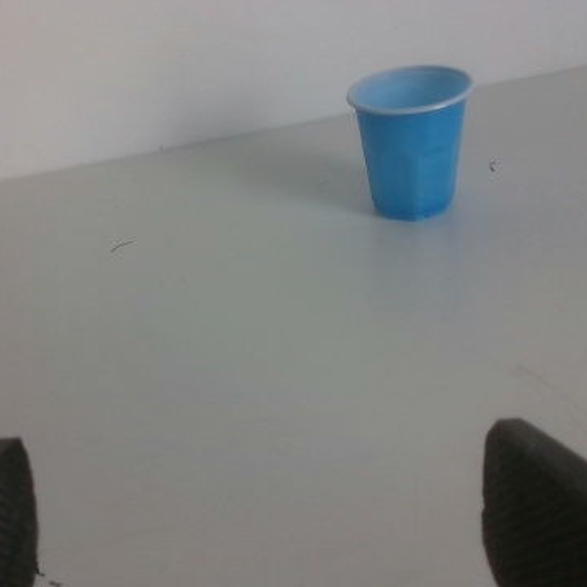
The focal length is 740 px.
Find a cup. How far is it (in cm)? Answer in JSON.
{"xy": [421, 170], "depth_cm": 44.0}
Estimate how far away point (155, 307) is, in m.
0.430
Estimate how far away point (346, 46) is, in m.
0.598
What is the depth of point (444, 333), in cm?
36.6
